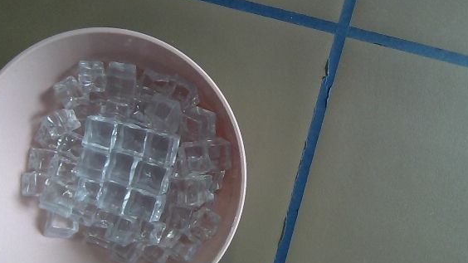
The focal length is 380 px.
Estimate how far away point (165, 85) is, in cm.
30.9
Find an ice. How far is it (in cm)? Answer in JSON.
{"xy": [58, 227], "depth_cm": 31.6}
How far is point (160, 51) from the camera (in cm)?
27.3
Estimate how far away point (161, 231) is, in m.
0.313
